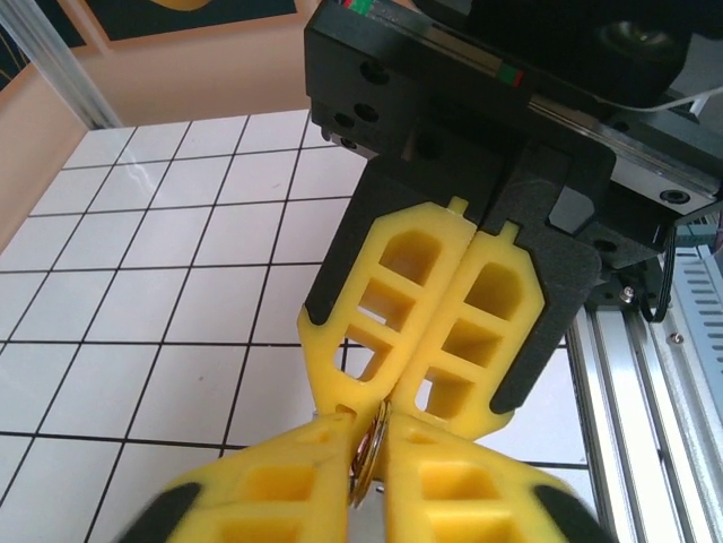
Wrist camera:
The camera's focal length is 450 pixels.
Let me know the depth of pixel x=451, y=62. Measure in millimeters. 95 mm.
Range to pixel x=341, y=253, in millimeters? 97 mm.
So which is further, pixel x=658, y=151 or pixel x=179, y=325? Pixel x=179, y=325.
